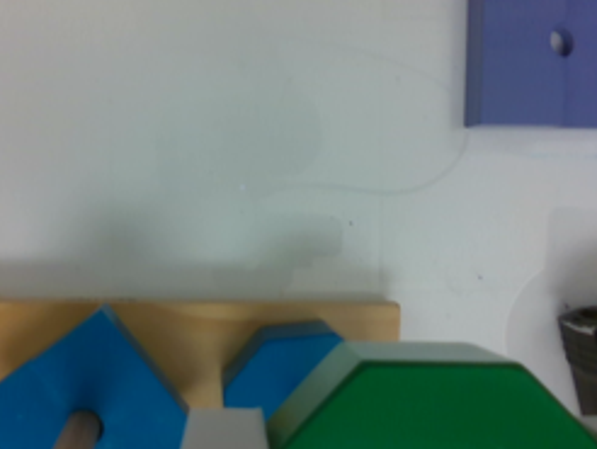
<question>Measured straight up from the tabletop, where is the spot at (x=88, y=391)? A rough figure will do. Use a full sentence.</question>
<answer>Measured up from the tabletop, the spot at (x=88, y=391) is at 6 centimeters.</answer>
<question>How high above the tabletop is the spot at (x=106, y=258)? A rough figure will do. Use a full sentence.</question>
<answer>Measured up from the tabletop, the spot at (x=106, y=258) is at 0 centimeters.</answer>
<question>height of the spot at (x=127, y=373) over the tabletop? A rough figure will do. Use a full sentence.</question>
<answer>Measured up from the tabletop, the spot at (x=127, y=373) is at 6 centimeters.</answer>
